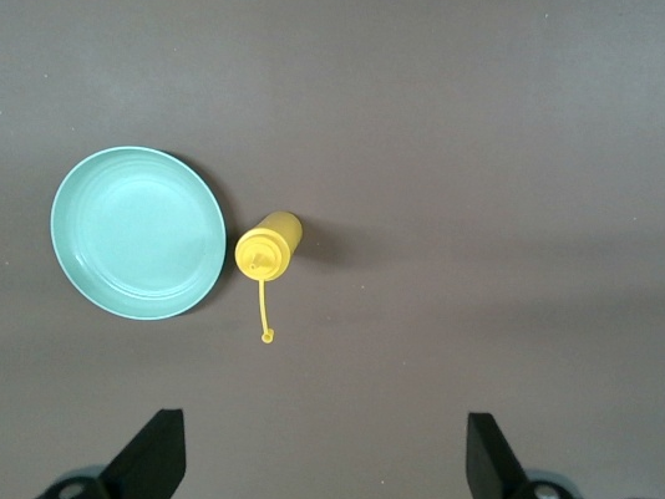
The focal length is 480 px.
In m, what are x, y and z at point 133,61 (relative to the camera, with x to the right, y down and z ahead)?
(-0.216, -0.205, 0.535)

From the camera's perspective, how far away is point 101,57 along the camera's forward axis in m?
0.537

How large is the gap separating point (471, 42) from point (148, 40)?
0.346 meters

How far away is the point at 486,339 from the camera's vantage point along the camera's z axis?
1.875ft

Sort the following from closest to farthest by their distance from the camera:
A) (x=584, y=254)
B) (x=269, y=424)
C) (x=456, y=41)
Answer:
(x=456, y=41), (x=584, y=254), (x=269, y=424)

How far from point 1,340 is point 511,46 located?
0.700 m

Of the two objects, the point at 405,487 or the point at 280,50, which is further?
the point at 405,487

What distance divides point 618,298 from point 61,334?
68.0 cm

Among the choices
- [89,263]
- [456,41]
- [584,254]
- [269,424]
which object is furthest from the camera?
[269,424]

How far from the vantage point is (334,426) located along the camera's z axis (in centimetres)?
61.6

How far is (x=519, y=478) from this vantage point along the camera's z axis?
0.112 metres

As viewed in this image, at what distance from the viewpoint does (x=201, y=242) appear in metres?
0.565

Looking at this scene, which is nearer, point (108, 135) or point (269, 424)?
point (108, 135)

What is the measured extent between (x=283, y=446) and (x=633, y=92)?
23.22 inches

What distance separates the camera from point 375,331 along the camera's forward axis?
581mm

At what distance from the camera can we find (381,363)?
59.0cm

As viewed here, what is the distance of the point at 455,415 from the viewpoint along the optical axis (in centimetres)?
59.8

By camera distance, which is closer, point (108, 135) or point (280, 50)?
point (280, 50)

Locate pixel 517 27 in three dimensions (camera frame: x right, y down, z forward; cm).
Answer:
(19.5, -23.3, 49.2)

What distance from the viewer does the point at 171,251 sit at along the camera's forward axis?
0.573 meters

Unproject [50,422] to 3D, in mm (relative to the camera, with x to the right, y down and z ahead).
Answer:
(-367, 226, 648)

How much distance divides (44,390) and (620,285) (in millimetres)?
727

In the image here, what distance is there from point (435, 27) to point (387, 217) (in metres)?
0.208
